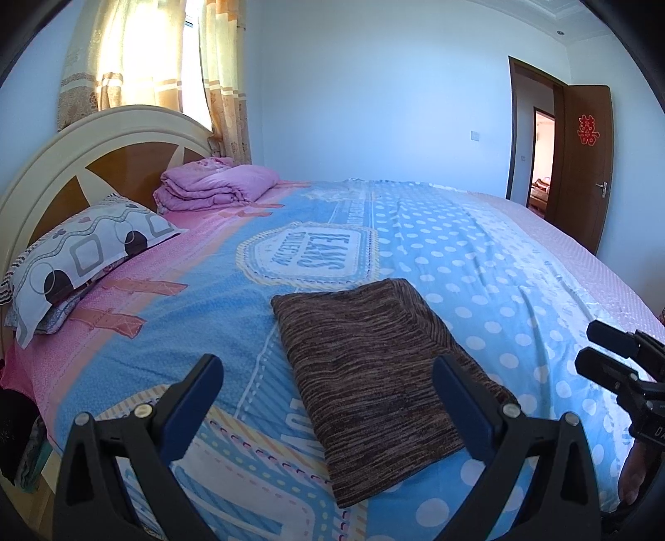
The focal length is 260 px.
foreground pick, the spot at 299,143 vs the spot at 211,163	spot at 211,163
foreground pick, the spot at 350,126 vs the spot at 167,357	spot at 167,357
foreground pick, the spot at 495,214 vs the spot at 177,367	spot at 177,367
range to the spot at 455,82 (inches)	60.8
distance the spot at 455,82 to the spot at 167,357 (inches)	106.5
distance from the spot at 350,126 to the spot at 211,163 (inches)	56.4
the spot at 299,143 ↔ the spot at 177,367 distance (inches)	92.0
